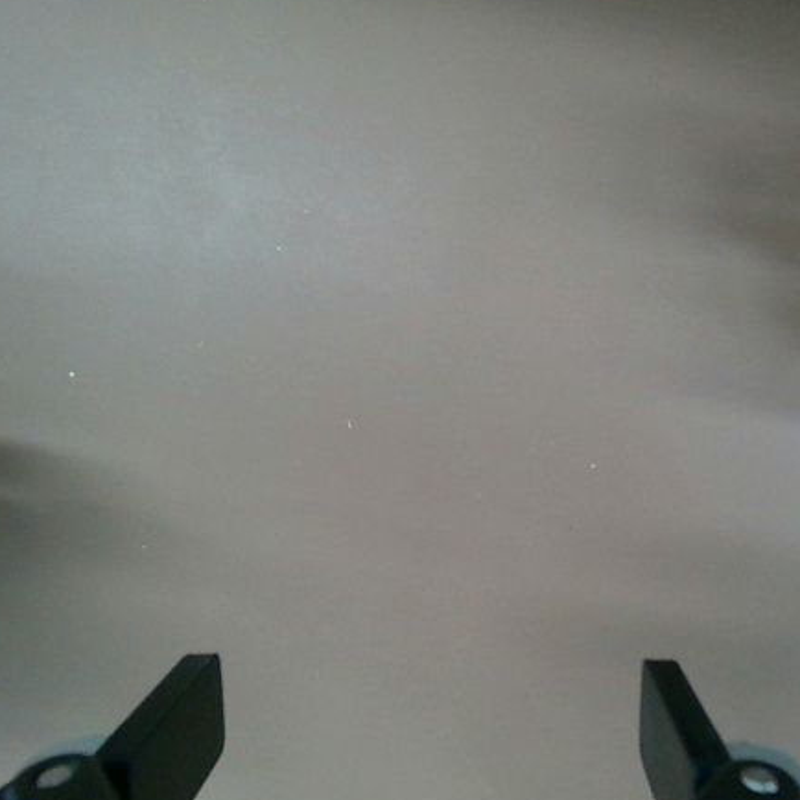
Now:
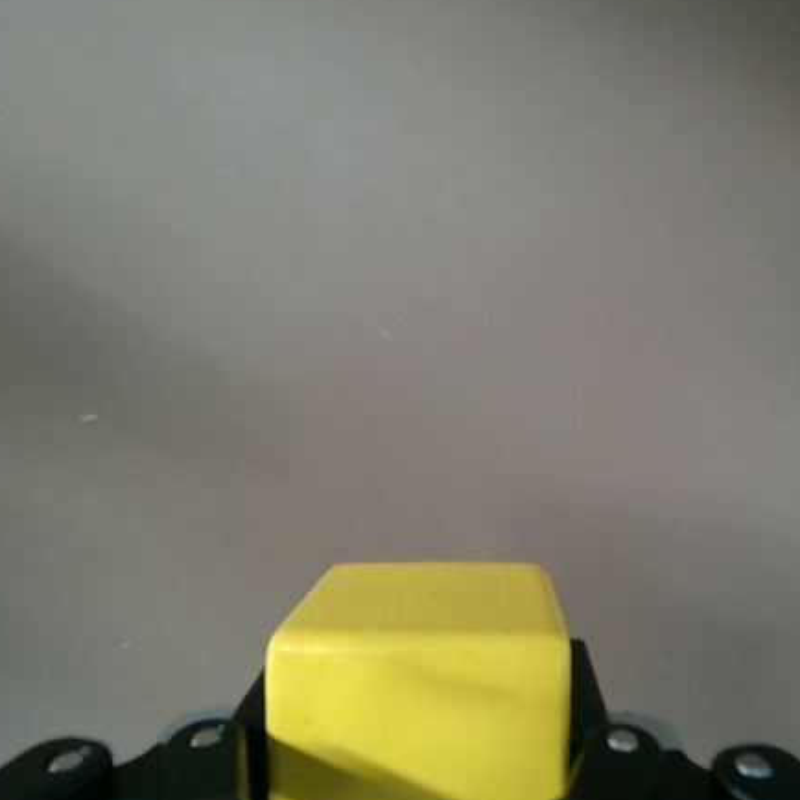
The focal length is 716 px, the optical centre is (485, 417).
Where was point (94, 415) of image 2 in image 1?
[78, 372]
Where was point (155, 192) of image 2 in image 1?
[86, 190]
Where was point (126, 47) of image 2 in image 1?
[39, 88]
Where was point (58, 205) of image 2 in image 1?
[14, 218]
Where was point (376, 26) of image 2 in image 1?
[220, 29]
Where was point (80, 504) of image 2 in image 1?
[82, 445]
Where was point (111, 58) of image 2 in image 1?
[29, 98]
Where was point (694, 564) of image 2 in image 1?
[551, 364]
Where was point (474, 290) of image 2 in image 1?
[338, 202]
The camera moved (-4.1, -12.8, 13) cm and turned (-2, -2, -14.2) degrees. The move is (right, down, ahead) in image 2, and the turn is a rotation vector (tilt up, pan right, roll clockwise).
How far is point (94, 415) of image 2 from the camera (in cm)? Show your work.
Match in image 1: (78, 372)
Lens distortion: small
With the camera's turn undone = (78, 372) rotated by (2, 2, 14.2) degrees = (134, 254)
Shift in y = 254 - 415 = -161 px
Pixels from centre = 254 - 417 = -163 px
Depth = (focal length * move down - pixels from centre * move ahead) / shift = (716 * (-12.8) - (-163) * 13) / (-161) = (-9164.8 - (-2119)) / (-161) = -7045.8 / (-161) = 43.8 cm
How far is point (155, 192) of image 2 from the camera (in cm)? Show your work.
Match in image 1: (86, 190)
Lens distortion: small
With the camera's turn undone = (86, 190) rotated by (2, 2, 14.2) degrees = (183, 78)
Shift in y = 78 - 192 = -114 px
Pixels from centre = 78 - 417 = -339 px
Depth = (focal length * move down - pixels from centre * move ahead) / shift = (716 * (-12.8) - (-339) * 13) / (-114) = (-9164.8 - (-4407)) / (-114) = -4757.8 / (-114) = 41.7 cm
